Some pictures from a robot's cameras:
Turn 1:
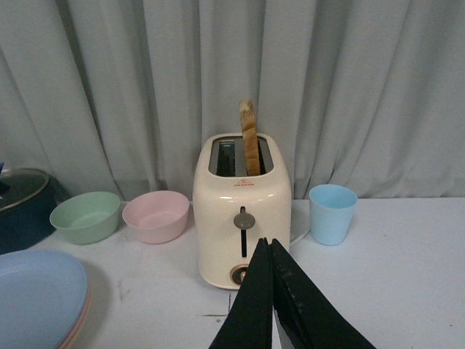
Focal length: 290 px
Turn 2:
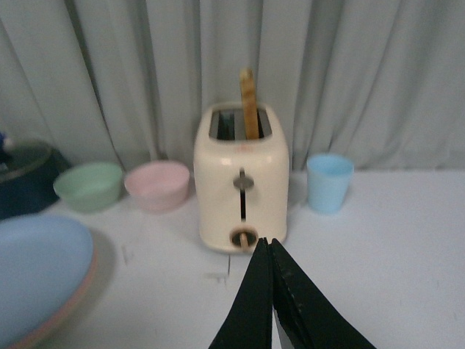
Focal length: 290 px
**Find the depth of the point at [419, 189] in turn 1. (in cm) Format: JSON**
{"answer_cm": 59.5}

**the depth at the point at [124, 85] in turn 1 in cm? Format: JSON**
{"answer_cm": 48.3}

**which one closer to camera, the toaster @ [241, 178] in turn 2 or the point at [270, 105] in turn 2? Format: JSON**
{"answer": "toaster @ [241, 178] in turn 2"}

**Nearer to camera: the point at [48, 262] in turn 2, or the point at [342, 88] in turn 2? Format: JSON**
{"answer": "point at [48, 262] in turn 2"}

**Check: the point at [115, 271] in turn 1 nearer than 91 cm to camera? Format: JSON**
{"answer": true}

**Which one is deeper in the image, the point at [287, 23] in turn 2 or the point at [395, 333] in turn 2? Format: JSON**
{"answer": "point at [287, 23] in turn 2"}

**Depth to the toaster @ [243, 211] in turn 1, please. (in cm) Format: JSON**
{"answer_cm": 34.4}

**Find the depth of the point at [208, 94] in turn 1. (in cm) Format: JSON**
{"answer_cm": 49.9}

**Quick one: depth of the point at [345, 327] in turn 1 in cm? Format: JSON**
{"answer_cm": 6.2}

